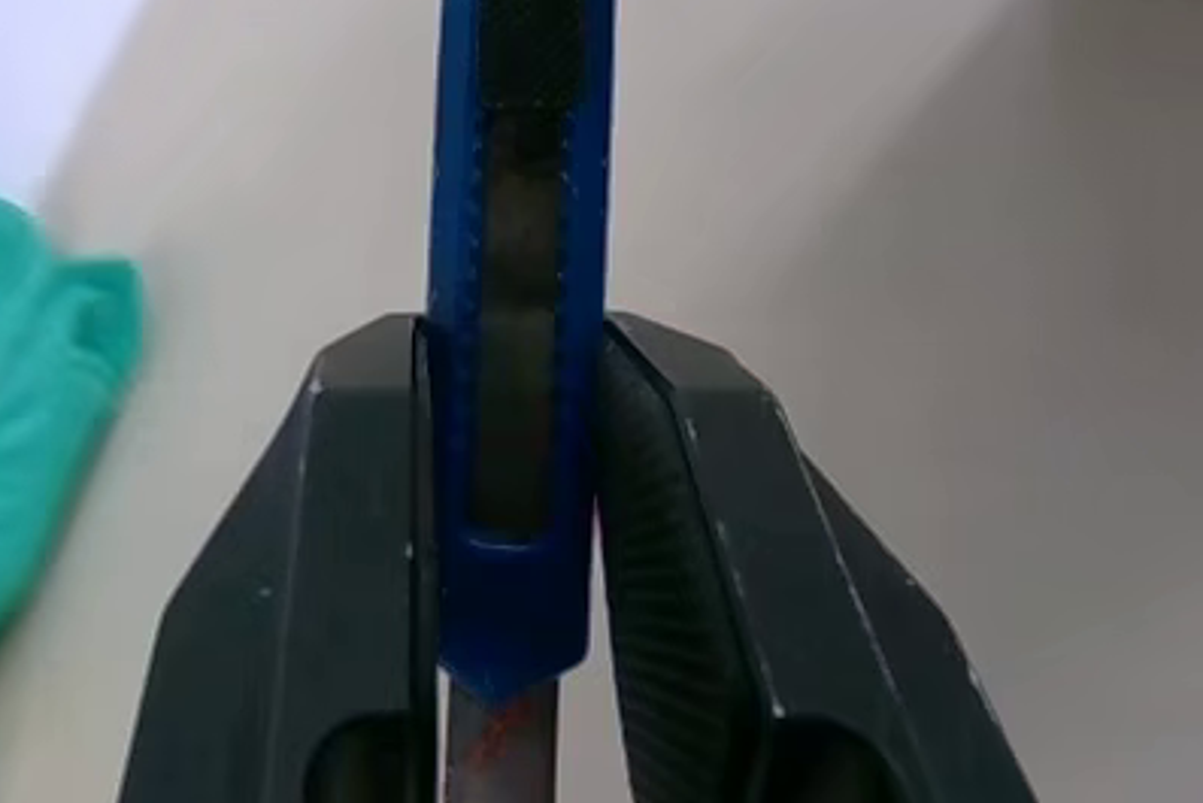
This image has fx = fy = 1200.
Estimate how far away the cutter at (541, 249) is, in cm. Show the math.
Real size ~ 1.3 cm
Opposite edges: (432, 245), (605, 252)
Size in pixels = sqrt((605 - 432)**2 + (252 - 245)**2) = 173 px
Depth = focal length * real size / size in pixels = 1200 * 1.3 / 173 = 9.0 cm
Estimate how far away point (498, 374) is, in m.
0.09
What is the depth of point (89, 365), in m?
0.43
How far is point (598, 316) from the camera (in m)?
0.09
